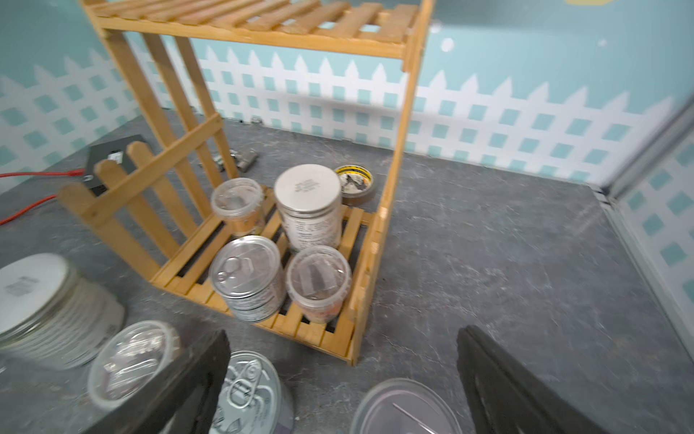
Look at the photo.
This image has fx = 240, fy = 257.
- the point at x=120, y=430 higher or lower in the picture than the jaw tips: lower
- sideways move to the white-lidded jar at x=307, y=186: left: 0.05 m
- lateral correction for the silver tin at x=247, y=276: left
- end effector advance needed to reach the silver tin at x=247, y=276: 0.15 m
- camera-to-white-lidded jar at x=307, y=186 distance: 0.31 m
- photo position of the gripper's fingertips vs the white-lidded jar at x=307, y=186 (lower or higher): lower
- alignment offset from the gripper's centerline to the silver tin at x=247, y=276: left: 0.11 m, down: 0.09 m
